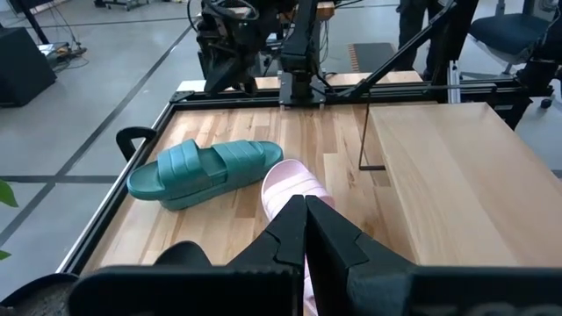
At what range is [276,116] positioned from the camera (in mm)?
774

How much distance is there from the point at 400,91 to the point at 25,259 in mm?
2045

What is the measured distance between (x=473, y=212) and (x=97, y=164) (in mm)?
2448

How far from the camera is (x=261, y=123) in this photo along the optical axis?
2.473 feet

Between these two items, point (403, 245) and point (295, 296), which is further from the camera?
point (403, 245)

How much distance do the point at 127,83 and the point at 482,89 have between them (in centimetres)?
337.4

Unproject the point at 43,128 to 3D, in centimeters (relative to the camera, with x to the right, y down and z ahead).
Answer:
(-220.0, -29.4, 258.5)

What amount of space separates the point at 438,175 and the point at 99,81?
3837 millimetres

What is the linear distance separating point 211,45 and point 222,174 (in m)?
0.23

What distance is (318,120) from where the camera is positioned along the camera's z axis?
0.74 meters

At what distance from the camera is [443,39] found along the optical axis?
66.3 cm

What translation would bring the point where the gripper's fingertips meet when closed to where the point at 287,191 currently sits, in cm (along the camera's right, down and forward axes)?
(-0.3, 2.9, 33.4)

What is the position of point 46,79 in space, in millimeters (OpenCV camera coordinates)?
(-2697, -925, 3204)

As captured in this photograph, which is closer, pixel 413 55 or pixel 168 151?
pixel 168 151

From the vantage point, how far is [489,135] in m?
0.41

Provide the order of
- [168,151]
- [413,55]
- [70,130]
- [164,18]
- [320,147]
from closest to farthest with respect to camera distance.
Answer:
1. [168,151]
2. [320,147]
3. [413,55]
4. [70,130]
5. [164,18]

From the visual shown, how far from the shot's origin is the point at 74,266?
0.45 meters

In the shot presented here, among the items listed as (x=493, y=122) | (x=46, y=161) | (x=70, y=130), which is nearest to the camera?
(x=493, y=122)

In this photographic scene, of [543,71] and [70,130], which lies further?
[70,130]

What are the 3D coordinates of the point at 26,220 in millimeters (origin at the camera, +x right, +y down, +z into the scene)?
(-1606, 378, 1765)

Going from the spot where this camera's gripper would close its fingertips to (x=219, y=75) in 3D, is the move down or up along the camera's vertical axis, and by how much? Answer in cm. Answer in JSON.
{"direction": "up", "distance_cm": 15.2}

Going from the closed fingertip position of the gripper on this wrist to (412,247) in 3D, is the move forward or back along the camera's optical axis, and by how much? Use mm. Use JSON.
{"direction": "forward", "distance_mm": 187}

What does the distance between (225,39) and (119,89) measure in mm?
3178

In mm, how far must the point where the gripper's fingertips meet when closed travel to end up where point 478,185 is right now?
331

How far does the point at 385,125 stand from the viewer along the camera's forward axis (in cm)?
45.3

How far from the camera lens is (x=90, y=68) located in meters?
3.57

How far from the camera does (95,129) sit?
251.6cm
